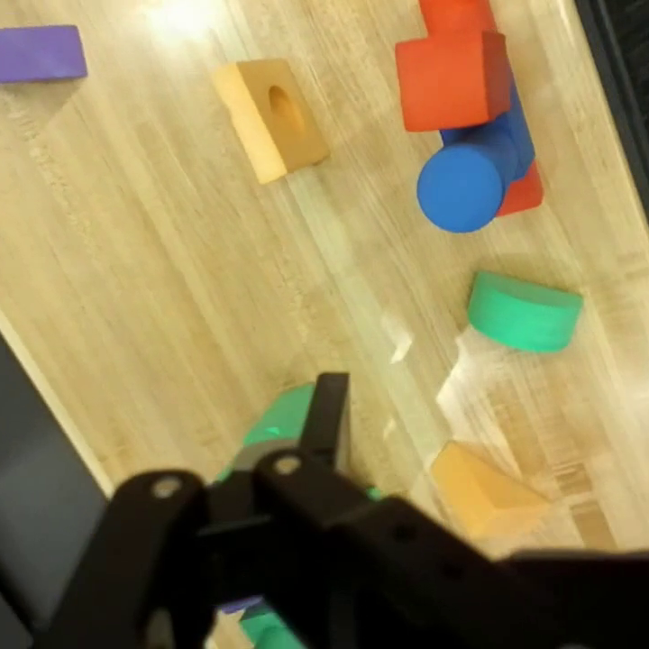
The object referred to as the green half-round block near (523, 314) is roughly 0.078 m long.
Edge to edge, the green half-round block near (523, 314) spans 0.049 m.
